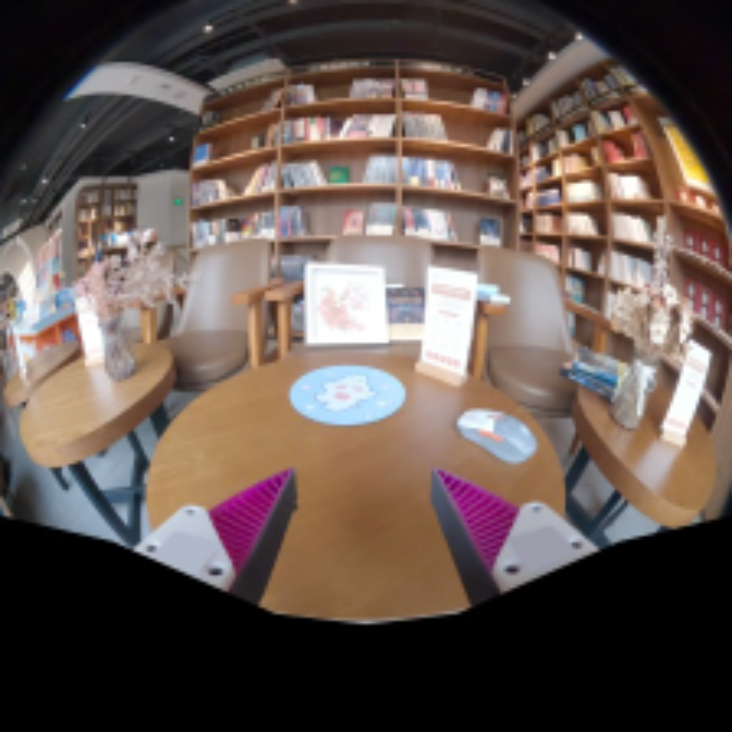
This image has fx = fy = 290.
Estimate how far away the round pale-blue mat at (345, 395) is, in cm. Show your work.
Actual span ≈ 20.0 cm
Edges: (289, 395), (403, 395)
Span in pixels = 403 - 289 = 114 px
Depth = focal length * actual span / span in pixels = 290 * 20.0 / 114 = 50.9 cm
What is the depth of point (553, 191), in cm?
226.8
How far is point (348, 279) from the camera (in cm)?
100.4
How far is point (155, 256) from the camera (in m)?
0.453
